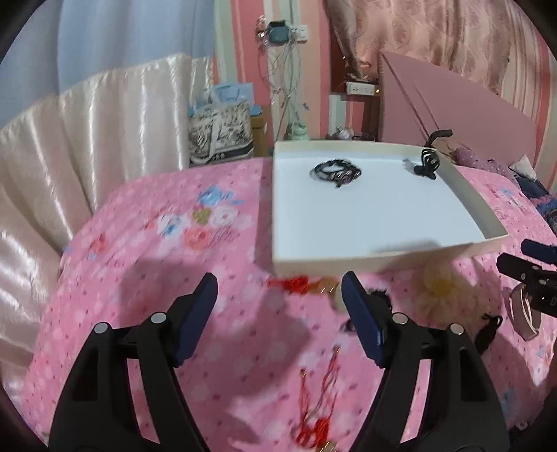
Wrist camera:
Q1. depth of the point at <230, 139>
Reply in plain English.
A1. The range from the camera to the point at <230, 139> is 25.2 in.

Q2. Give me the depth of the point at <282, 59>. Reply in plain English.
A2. The point at <282, 59> appears at a camera distance of 31.3 in.

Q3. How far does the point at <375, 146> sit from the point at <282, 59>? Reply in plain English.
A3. From the point at <282, 59> to the point at <375, 146> it is 30.8 in.

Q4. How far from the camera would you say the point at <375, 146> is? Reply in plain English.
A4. The distance between the lens and the point at <375, 146> is 13.5 in.

